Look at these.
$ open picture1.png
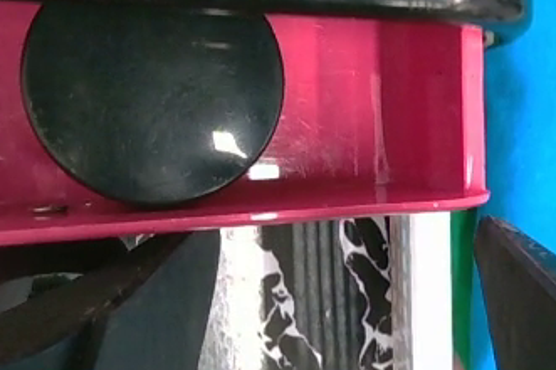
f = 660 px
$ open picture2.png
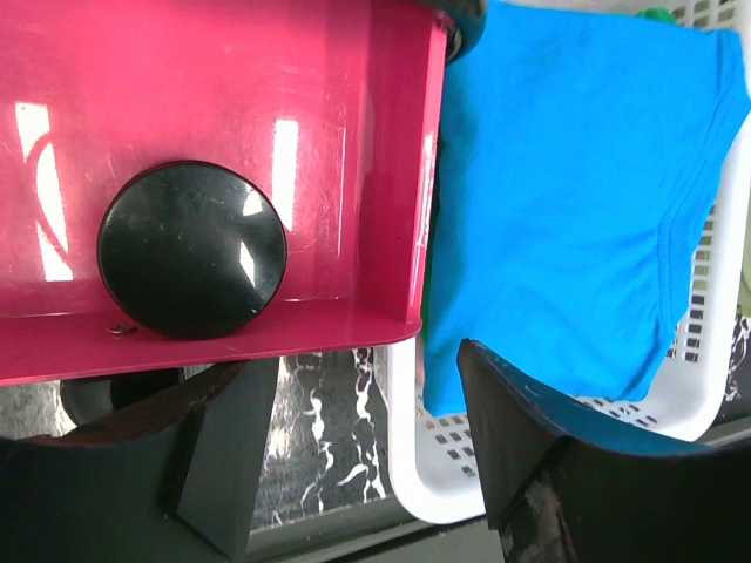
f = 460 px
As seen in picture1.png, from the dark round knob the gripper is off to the right.
